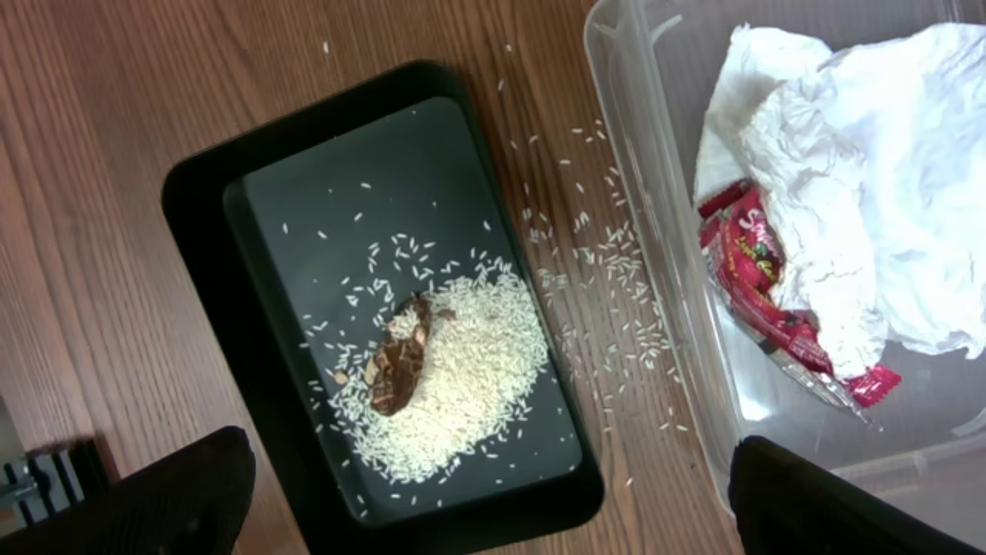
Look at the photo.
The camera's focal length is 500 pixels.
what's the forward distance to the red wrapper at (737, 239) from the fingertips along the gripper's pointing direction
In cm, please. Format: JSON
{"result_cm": 17.8}
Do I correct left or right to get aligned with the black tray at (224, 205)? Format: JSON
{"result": "left"}
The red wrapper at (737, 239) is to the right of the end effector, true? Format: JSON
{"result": true}
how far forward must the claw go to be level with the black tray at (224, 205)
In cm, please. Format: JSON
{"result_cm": 23.3}
